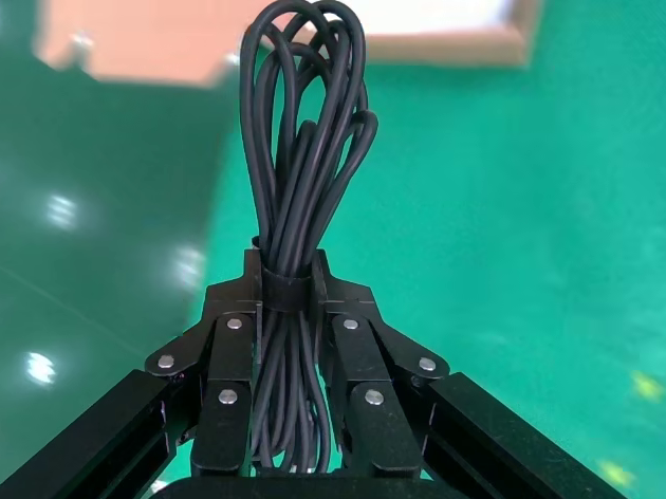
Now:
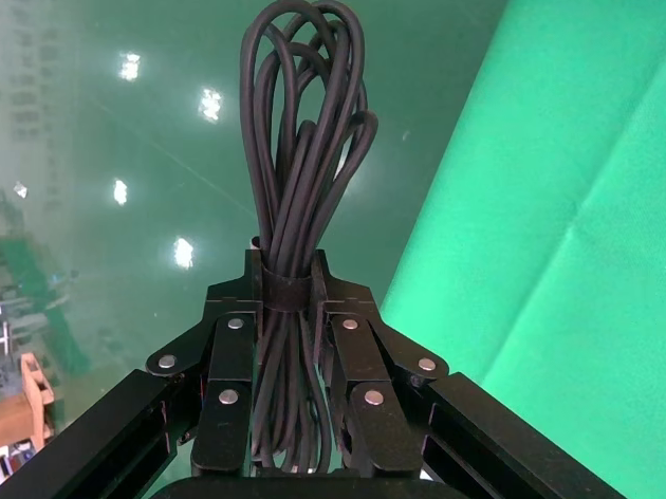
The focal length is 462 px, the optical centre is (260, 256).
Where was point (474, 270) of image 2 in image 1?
hidden
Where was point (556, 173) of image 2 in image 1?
hidden
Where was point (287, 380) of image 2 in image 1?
moved
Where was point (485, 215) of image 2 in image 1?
hidden
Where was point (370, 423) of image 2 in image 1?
on the gripper
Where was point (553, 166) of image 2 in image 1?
hidden
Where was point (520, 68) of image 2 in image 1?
[244, 191]
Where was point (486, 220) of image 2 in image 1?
hidden
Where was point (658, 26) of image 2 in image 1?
hidden
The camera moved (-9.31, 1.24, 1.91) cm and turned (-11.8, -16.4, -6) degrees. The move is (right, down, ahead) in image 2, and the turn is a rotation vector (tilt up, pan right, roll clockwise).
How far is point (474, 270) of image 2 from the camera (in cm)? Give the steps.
Match in image 1: hidden, so can't triangulate
Depth by eye ≈ 41.3 cm
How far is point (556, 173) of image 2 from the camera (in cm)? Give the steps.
Match in image 1: hidden, so can't triangulate
Depth by eye ≈ 35.1 cm
